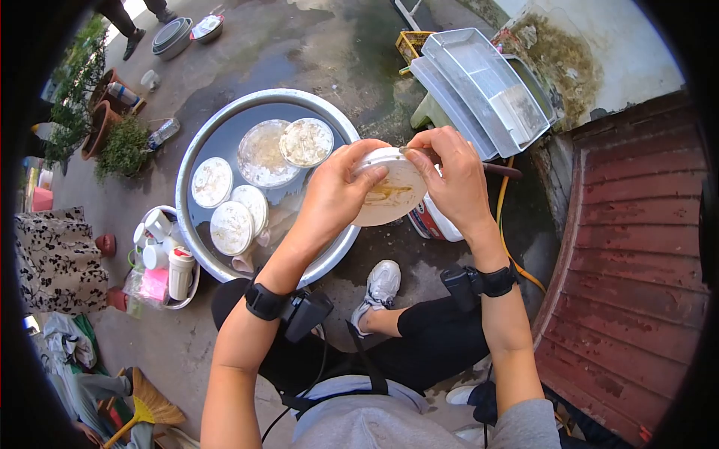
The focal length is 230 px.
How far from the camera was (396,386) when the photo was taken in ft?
1.27

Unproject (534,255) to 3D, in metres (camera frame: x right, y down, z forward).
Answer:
(0.730, 0.101, 0.798)

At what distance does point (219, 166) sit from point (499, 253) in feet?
2.21

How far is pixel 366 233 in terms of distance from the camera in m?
0.71

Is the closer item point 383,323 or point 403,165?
point 403,165

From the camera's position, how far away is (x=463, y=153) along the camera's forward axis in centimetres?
22.8

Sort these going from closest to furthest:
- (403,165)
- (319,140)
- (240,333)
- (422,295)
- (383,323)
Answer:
1. (240,333)
2. (403,165)
3. (383,323)
4. (319,140)
5. (422,295)

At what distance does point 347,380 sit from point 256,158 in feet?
1.90

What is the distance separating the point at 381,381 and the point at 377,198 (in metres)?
0.35

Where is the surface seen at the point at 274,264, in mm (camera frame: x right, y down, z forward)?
(-89, 32, 212)

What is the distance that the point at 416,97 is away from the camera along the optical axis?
0.71 metres

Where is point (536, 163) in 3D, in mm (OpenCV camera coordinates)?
(739, -298, 763)

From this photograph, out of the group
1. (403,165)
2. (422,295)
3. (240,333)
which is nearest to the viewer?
(240,333)

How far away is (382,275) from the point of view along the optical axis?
0.67 meters

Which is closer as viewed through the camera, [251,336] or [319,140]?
[251,336]

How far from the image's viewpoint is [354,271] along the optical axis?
70.9 centimetres

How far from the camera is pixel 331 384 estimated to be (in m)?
0.38

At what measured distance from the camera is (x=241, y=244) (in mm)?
552

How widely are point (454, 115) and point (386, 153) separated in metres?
0.28

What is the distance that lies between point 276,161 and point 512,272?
1.917 ft

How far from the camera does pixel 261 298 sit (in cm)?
21.2

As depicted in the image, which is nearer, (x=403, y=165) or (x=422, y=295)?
(x=403, y=165)

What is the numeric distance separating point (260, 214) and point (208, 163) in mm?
231
